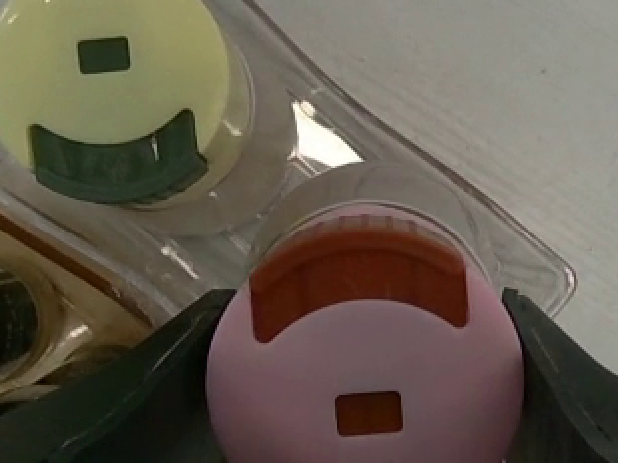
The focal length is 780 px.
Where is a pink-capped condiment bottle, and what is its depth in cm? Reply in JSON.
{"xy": [367, 396], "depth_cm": 11.6}
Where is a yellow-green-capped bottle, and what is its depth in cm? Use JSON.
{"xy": [116, 88], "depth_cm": 14.6}
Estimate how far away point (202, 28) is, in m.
0.147
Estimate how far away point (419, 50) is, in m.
0.262
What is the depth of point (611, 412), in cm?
9.0
